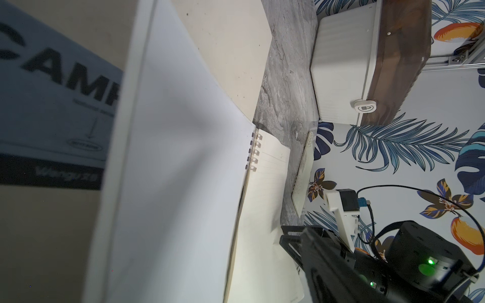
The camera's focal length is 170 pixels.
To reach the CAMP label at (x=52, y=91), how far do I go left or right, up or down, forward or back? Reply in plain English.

Should be 75 millimeters to the left, 75 millimeters up and 7 millimeters forward.

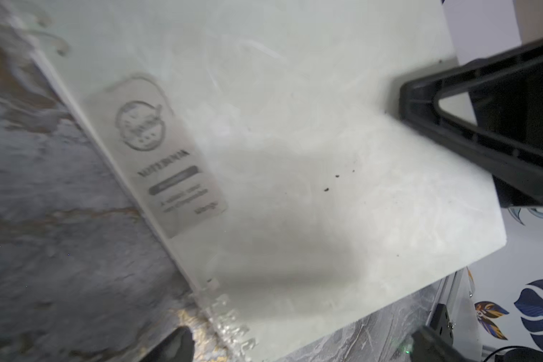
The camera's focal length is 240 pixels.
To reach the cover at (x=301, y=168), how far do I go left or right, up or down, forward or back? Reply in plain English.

Should be 2 millimeters to the left, 52 millimeters up and 43 millimeters forward.

